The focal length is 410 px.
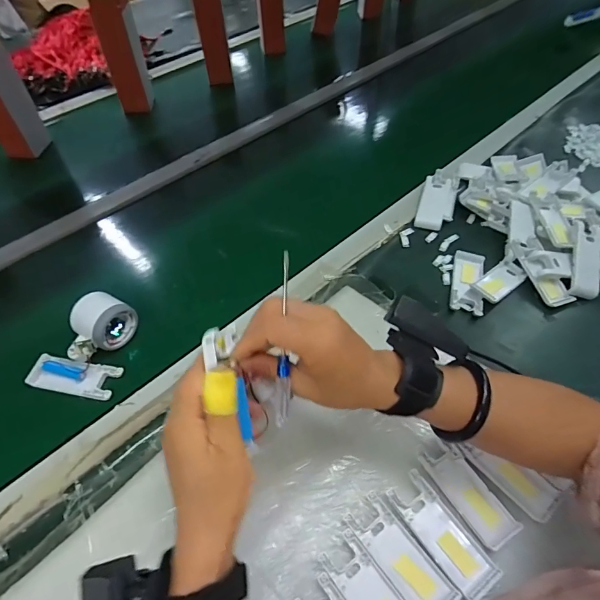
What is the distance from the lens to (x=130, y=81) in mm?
781

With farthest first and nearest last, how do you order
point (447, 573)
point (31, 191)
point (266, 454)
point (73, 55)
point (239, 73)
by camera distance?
point (239, 73) → point (73, 55) → point (31, 191) → point (266, 454) → point (447, 573)

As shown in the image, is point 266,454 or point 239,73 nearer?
point 266,454

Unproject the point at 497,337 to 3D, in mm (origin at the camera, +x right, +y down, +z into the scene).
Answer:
(256, 49, 528)

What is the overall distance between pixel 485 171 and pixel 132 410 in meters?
0.629

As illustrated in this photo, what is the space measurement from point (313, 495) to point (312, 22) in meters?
1.122

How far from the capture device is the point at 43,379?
18.79 inches

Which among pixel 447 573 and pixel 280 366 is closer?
pixel 280 366

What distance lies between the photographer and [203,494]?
0.257 meters

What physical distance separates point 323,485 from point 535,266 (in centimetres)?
40.5

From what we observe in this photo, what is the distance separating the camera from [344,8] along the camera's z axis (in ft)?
3.753

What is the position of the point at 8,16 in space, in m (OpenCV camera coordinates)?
(-0.857, -0.830, 1.198)

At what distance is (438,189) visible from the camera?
0.649 metres

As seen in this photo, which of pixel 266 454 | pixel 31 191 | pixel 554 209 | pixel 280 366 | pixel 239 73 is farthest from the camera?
pixel 239 73

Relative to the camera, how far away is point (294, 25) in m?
1.077

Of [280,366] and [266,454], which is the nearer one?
[280,366]

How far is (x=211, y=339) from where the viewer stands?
296 millimetres

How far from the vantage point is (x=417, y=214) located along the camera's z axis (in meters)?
0.630

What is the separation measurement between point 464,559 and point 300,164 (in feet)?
3.143

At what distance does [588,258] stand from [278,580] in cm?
53.3

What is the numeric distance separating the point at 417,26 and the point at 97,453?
1979mm

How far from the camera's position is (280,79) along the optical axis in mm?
1047

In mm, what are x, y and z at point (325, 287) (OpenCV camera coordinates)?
(34, -16, 550)
